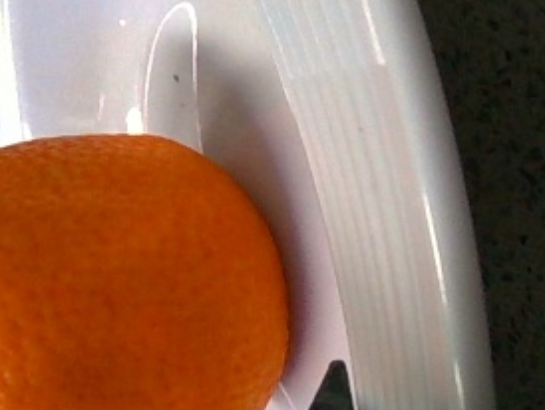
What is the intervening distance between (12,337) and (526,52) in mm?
85

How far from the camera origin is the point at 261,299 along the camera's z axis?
143 millimetres

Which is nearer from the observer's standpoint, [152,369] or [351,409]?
[351,409]

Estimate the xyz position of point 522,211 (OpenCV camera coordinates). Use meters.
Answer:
(0.037, 0.001, 0.117)

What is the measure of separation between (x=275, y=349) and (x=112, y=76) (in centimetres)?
8.1

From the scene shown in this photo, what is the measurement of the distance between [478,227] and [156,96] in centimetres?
8.5

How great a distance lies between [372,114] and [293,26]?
0.045 feet

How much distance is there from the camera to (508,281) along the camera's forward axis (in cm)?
12.4

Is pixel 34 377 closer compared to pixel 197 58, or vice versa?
pixel 34 377

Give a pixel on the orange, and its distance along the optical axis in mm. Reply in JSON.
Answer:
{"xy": [82, 323], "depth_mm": 123}

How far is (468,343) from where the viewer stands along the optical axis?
0.06 metres

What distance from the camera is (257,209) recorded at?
0.509ft

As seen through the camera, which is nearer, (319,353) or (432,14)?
(432,14)

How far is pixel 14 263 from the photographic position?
0.407 ft

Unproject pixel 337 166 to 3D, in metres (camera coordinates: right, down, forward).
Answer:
(0.006, -0.004, 0.074)

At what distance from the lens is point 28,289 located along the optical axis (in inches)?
4.83

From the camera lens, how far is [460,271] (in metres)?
0.06

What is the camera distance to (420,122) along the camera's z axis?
0.06 metres
